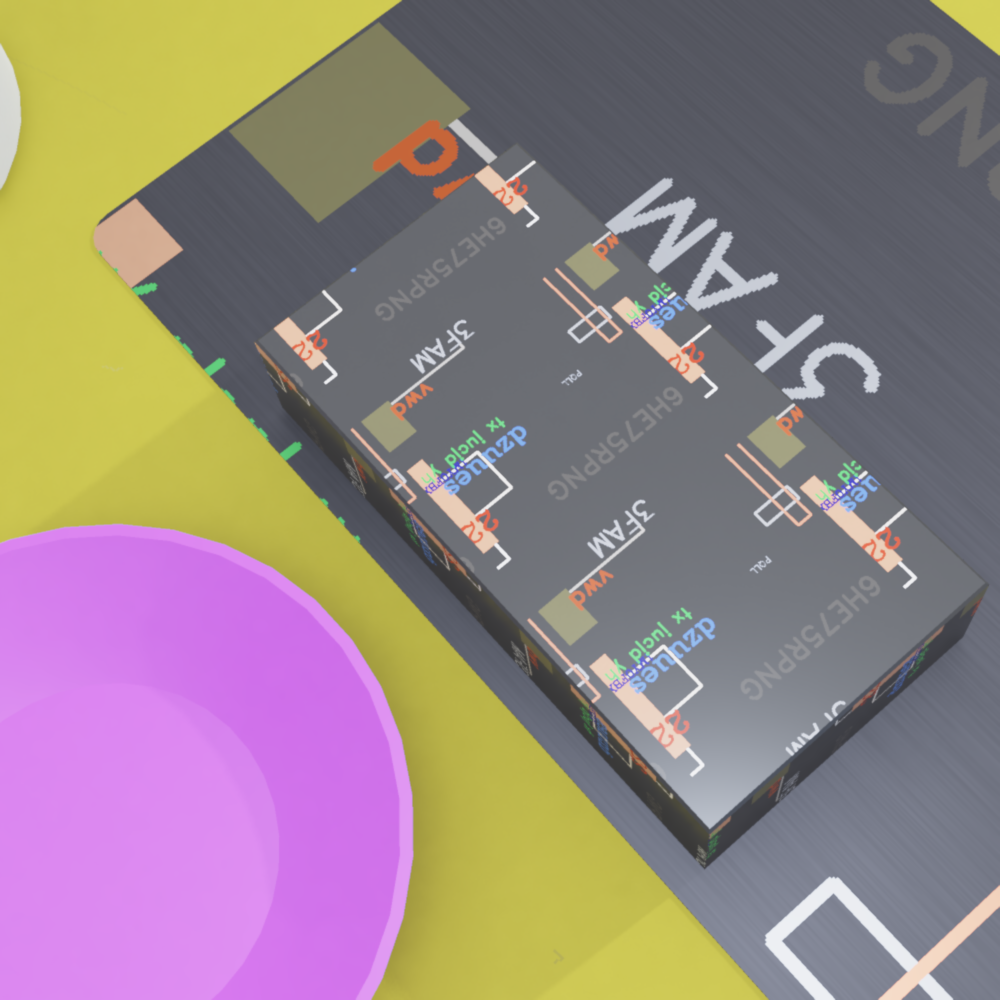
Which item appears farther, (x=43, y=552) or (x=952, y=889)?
(x=43, y=552)

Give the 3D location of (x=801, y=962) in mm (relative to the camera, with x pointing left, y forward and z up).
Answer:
(-70, 409, -108)

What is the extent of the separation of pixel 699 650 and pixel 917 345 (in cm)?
12.2

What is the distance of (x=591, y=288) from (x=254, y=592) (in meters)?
0.113

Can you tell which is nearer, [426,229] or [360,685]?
[360,685]

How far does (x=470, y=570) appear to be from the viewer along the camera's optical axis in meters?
0.413

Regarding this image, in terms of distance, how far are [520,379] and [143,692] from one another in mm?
124

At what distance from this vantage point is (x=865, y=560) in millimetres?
407

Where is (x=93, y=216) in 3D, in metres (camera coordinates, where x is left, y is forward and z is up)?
(0.117, 0.508, 0.082)

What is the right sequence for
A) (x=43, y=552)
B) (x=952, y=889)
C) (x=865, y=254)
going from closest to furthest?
(x=952, y=889)
(x=43, y=552)
(x=865, y=254)

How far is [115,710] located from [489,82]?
21.2 cm

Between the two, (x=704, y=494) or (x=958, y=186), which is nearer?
(x=704, y=494)

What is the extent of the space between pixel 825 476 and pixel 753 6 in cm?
17.4

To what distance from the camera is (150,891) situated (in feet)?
1.393

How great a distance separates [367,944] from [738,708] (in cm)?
9.9

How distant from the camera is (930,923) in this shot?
0.411 m

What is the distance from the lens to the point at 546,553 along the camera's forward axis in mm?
413

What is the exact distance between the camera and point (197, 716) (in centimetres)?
44.1

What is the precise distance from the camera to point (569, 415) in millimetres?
427

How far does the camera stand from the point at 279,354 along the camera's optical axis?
0.440 meters

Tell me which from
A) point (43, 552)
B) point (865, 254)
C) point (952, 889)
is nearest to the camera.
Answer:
point (952, 889)

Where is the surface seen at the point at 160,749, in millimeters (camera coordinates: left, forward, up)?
(85, 439, -62)

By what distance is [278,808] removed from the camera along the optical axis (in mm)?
430
